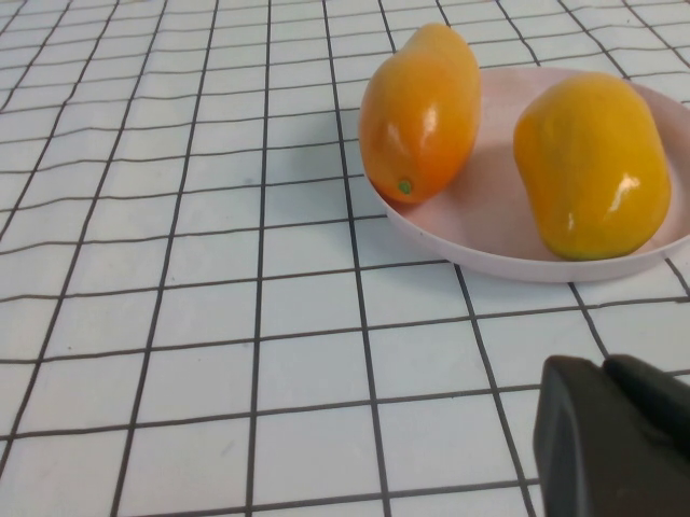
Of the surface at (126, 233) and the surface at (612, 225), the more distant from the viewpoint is the surface at (126, 233).
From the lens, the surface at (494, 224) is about 0.333 m away.
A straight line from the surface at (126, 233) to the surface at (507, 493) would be 0.237 m long.
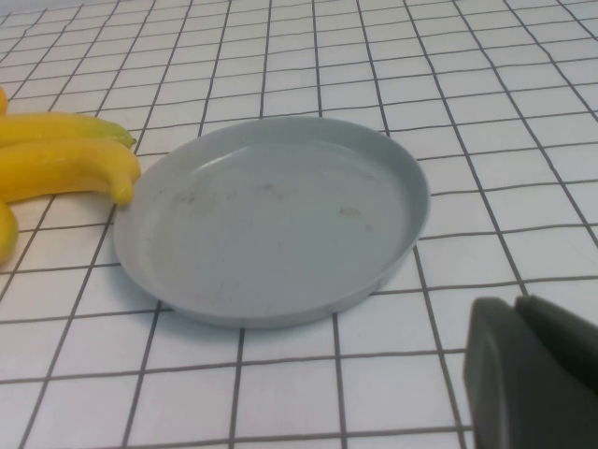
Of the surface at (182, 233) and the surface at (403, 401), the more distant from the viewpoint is the surface at (182, 233).
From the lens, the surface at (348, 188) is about 0.372 m away.
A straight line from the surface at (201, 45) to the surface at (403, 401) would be 0.461 m long.
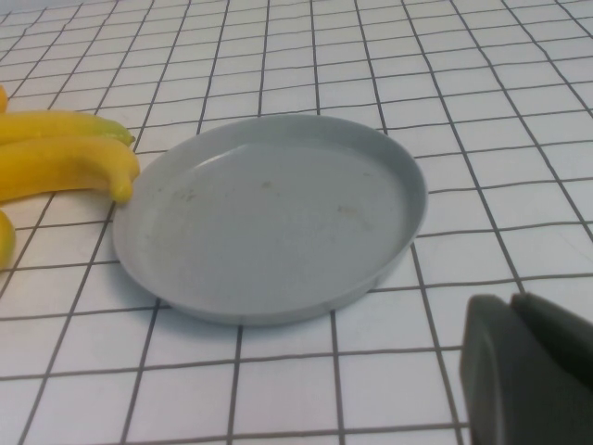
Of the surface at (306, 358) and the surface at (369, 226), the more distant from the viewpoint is the surface at (369, 226).
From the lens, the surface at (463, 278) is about 0.302 m away.
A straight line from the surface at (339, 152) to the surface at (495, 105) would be 0.130 m long.
